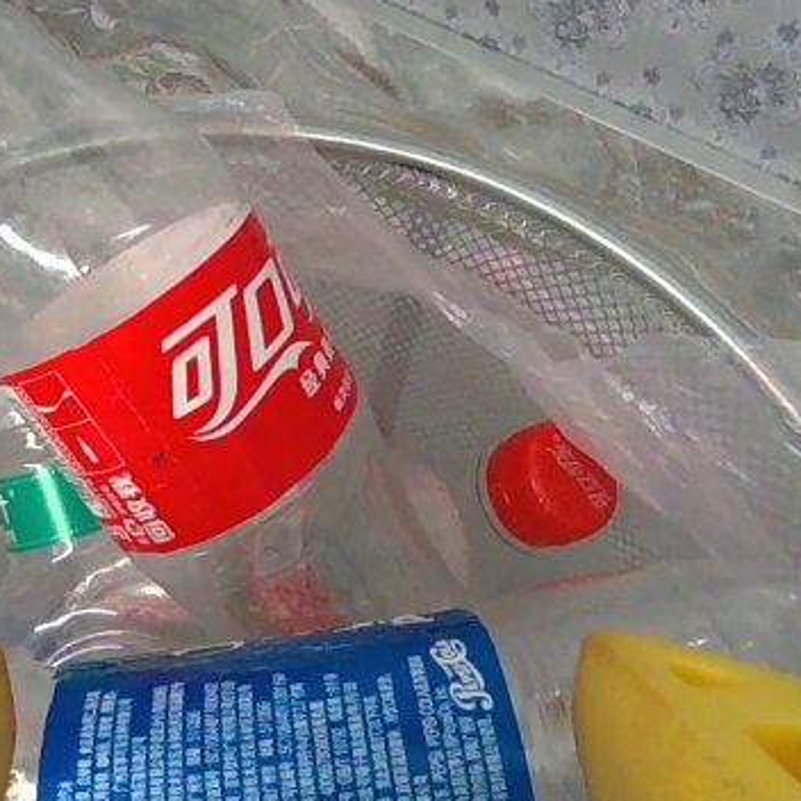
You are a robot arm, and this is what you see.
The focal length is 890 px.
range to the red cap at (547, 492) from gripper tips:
136 millimeters
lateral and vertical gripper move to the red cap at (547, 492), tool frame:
right by 62 millimeters; down by 52 millimeters
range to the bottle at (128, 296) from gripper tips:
83 millimeters
